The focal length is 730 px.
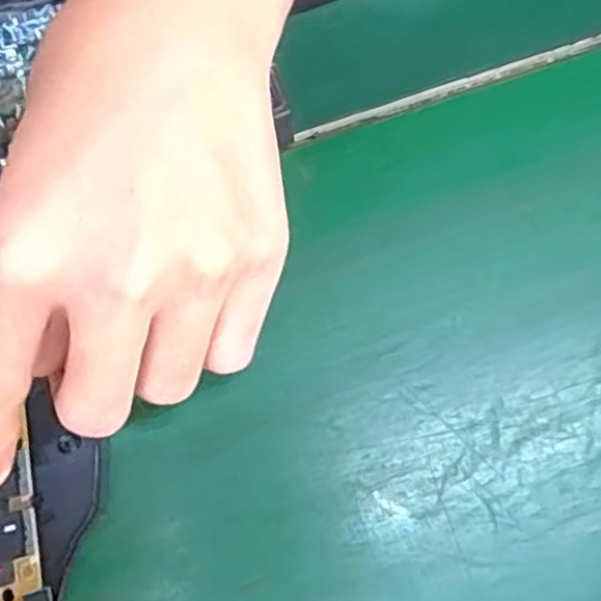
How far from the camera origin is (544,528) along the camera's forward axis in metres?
0.237

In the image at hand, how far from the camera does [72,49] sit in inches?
6.97

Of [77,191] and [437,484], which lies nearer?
[77,191]

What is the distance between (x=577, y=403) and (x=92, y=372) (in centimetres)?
15.5

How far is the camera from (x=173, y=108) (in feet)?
0.582

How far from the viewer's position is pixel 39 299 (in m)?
0.171

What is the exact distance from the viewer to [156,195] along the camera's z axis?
172 mm

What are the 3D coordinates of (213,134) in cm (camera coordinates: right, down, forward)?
(-2.3, -4.4, 18.2)

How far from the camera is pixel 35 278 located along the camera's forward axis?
166 mm

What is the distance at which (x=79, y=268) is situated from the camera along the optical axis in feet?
0.550

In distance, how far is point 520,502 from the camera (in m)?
0.239

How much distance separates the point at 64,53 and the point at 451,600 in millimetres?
191

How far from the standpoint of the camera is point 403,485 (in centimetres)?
24.0

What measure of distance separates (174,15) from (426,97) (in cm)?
12.8

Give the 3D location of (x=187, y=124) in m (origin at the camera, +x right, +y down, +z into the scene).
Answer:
(-0.029, -0.046, 0.178)

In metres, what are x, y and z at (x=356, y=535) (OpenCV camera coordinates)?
(0.017, 0.069, 0.237)

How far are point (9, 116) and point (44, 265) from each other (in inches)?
4.93

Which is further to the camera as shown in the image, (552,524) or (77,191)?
(552,524)

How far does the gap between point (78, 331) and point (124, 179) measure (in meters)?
0.040

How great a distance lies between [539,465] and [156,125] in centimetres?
16.0
